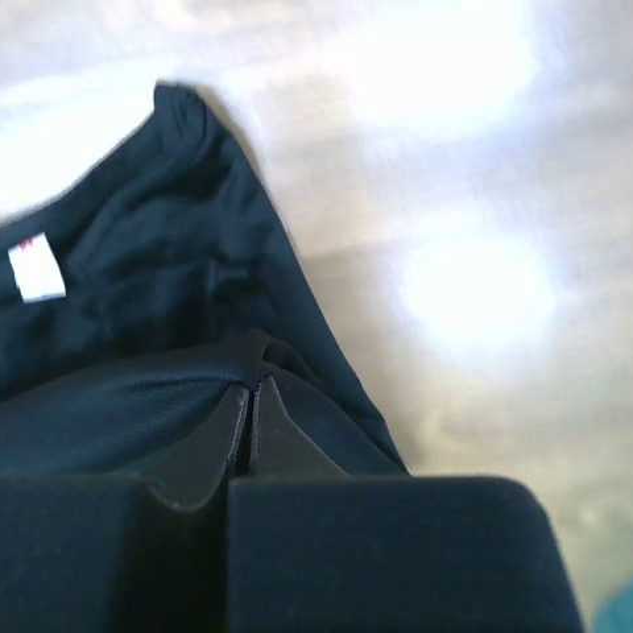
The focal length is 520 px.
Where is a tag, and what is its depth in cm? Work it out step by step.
Pixel: (36, 271)
Edge pixels: (26, 241), (45, 299)
Size in pixels = √((45 − 26)² + (299 − 241)²) = 61 px
True size ≈ 2.9 cm
Distance = focal length × true size / size in pixels = 520 × 2.9 / 61 = 24.7 cm
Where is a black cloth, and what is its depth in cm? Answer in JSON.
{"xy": [115, 410], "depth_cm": 18.8}
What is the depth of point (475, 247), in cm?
22.7
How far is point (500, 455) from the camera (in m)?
0.264
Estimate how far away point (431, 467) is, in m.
0.270
